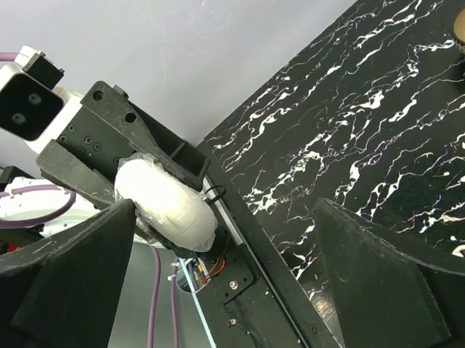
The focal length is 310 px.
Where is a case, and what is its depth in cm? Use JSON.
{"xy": [167, 201], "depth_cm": 14.3}
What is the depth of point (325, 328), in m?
0.42
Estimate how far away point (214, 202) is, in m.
0.62
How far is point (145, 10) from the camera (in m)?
0.57
